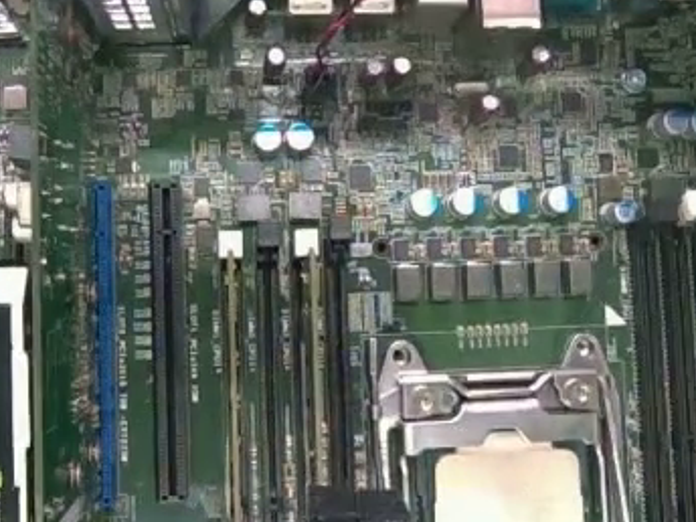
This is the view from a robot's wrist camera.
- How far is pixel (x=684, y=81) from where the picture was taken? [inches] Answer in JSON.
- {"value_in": 10.1}
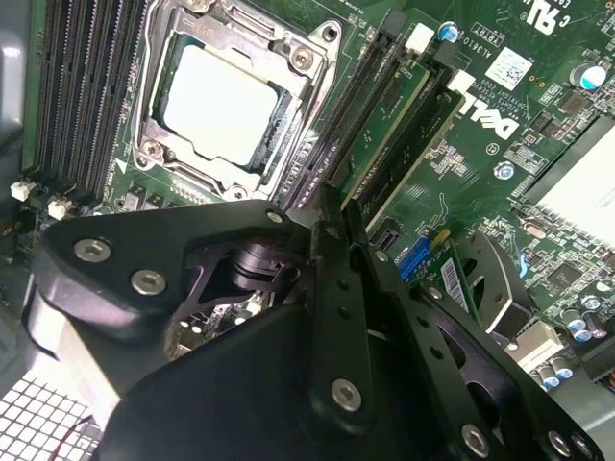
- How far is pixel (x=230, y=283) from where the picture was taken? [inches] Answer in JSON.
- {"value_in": 4.3}
